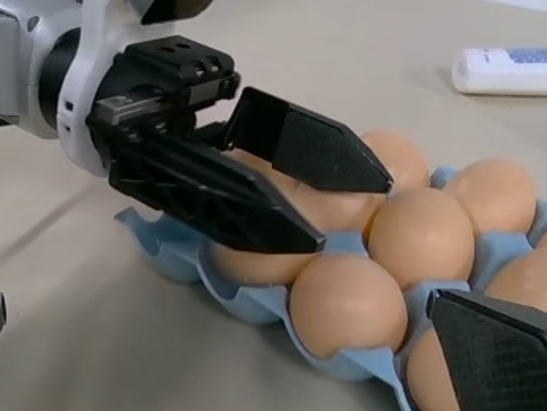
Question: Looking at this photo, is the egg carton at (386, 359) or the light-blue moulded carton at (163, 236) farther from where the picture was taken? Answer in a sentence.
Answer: As for the egg carton at (386, 359) and the light-blue moulded carton at (163, 236), the farther away is the light-blue moulded carton.

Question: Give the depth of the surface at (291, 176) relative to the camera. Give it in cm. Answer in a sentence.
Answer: Seen from the camera, the surface at (291, 176) lies at a depth of 28.3 centimetres.

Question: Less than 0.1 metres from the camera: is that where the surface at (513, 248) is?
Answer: No.

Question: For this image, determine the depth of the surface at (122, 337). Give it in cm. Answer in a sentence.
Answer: Along the camera's viewing axis, the surface at (122, 337) is 26.8 centimetres out.

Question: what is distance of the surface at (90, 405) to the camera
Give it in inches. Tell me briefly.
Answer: The surface at (90, 405) is at a depth of 9.2 inches.

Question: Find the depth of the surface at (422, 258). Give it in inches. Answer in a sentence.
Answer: The camera is separated from the surface at (422, 258) by 10.2 inches.

